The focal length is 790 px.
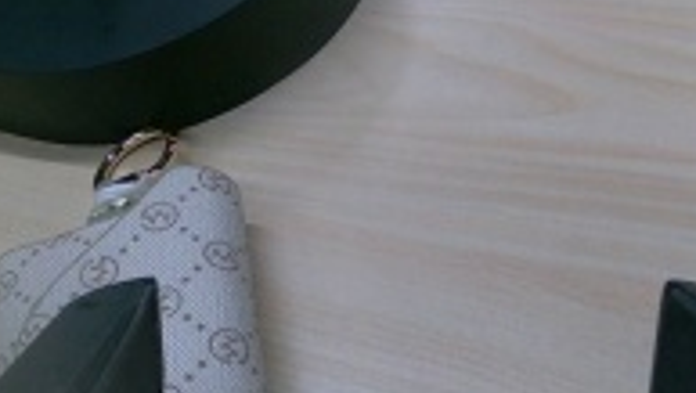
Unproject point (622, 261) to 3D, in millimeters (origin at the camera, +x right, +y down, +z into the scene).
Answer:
(60, 15, 173)

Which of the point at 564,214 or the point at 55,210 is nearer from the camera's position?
the point at 564,214

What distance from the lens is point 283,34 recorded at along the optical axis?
9.11 inches

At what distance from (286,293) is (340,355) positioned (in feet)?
0.08

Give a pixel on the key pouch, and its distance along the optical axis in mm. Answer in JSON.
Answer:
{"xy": [196, 373], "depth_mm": 149}

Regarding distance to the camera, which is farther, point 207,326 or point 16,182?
point 16,182

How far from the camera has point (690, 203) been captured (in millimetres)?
179

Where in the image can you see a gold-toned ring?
(131, 160)

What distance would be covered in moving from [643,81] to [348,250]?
0.288ft

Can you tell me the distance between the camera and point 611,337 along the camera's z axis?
0.16 metres

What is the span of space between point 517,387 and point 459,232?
4.3 centimetres

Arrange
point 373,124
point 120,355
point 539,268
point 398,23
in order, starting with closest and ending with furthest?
point 120,355, point 539,268, point 373,124, point 398,23

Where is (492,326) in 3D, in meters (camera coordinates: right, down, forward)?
(0.031, 0.029, 0.170)

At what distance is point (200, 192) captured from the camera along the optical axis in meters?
0.18

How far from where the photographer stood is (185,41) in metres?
0.22

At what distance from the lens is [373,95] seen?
226 mm

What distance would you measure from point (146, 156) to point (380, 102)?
0.227 feet

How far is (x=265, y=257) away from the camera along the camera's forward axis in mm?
197

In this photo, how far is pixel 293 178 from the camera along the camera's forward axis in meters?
0.21
